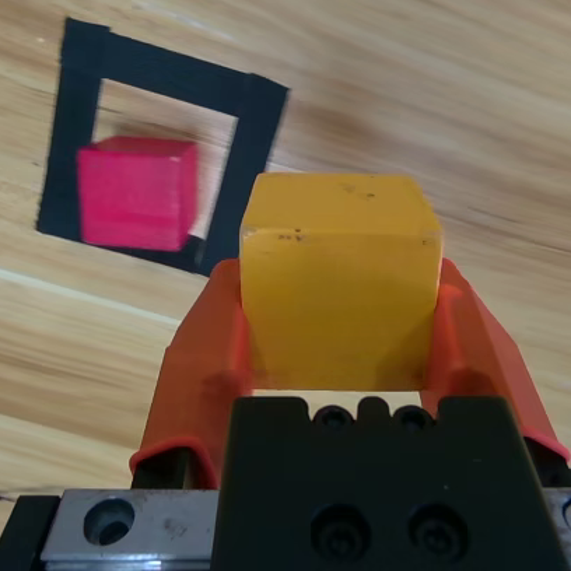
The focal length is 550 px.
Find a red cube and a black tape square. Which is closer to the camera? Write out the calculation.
Red cube: pixel (139, 192), depth ≈ 22.4 cm
Black tape square: pixel (81, 83), depth ≈ 24.8 cm
Compare the depths: 22.4 < 24.8
Answer: red cube
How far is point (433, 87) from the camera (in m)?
0.246
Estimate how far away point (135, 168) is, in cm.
22.1
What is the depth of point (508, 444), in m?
0.074
